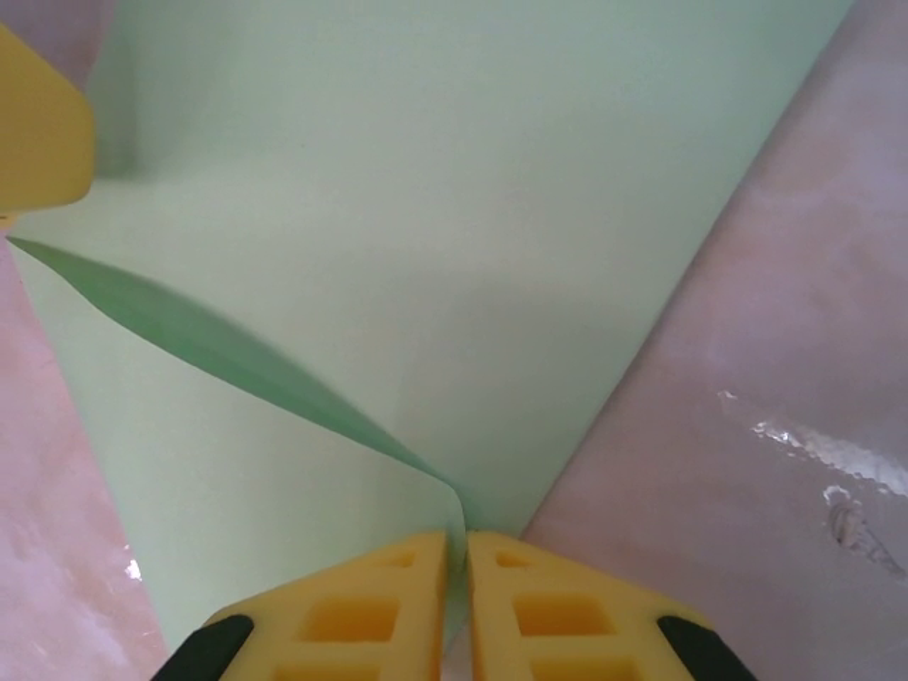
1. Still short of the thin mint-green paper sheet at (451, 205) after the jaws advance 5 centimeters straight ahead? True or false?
False.
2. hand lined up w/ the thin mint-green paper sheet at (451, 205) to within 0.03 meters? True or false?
False.
